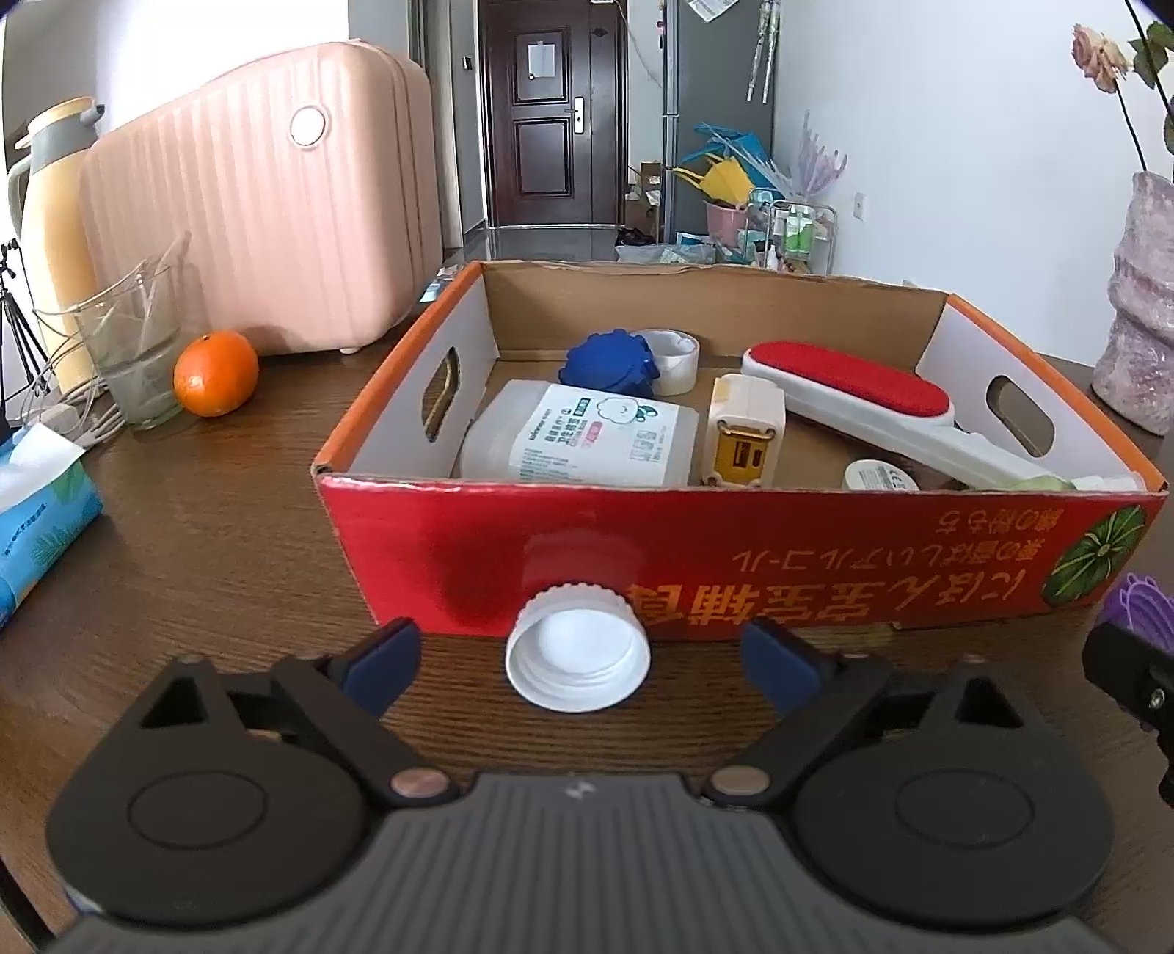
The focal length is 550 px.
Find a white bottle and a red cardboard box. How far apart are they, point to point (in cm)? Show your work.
White bottle: at (540, 432), depth ~ 20.6 cm
Red cardboard box: at (442, 551), depth ~ 15.5 cm
Difference across the image ~ 4.7 cm
Depth difference = 20.6 - 15.5 = 5.1 cm
Total distance = sqrt(difference across the image**2 + depth difference**2) = sqrt(4.7**2 + 5.1**2) = 6.9 cm
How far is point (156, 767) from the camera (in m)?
0.049
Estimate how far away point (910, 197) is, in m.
1.121
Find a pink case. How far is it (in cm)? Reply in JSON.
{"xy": [295, 166], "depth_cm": 28.0}
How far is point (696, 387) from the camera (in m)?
0.330
